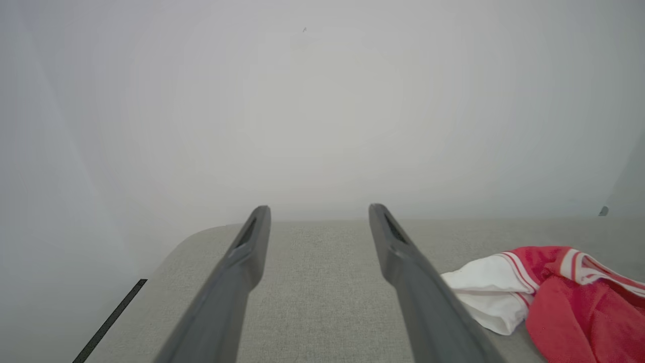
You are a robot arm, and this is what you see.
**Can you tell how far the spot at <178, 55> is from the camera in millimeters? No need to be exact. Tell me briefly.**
Close to 440 mm.

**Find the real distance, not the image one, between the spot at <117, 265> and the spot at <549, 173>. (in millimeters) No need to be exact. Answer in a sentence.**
I'd say 1087 mm.

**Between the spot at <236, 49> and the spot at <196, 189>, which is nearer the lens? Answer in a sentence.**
The spot at <236, 49> is closer to the camera.

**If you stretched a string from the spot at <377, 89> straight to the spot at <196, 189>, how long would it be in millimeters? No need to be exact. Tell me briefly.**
Around 456 mm.

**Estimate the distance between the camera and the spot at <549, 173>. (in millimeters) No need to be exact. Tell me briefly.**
Roughly 571 mm from the viewpoint.

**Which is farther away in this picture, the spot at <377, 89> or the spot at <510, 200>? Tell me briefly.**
Looks like the spot at <510, 200>.

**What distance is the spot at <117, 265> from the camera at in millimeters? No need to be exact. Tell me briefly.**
About 599 mm from the camera.

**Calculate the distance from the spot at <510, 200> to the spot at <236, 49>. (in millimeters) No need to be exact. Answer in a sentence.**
I get 700 mm.

